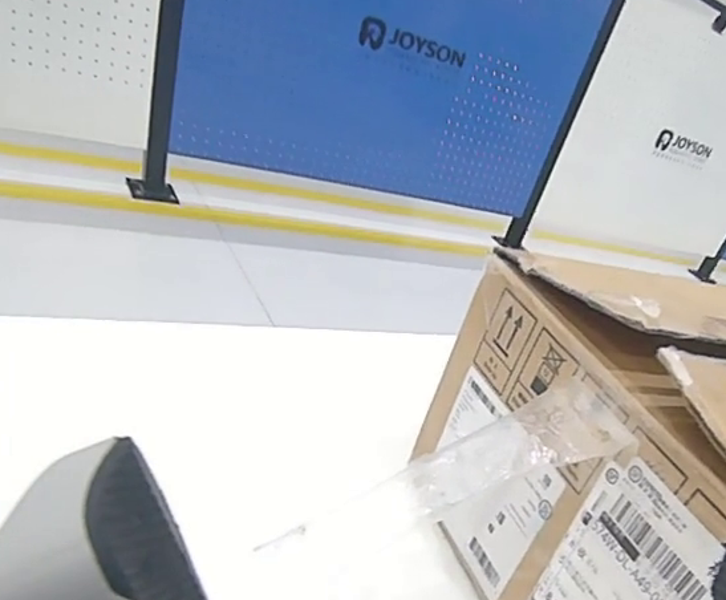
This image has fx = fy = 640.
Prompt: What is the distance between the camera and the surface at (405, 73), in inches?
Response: 93.7in

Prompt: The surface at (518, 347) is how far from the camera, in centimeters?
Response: 32.8cm

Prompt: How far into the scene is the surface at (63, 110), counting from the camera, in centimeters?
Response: 210.7cm

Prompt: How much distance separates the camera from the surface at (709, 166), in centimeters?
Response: 307.4cm

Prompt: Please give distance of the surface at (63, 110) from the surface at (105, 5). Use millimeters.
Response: 316mm

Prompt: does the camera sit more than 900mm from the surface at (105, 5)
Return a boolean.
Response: True

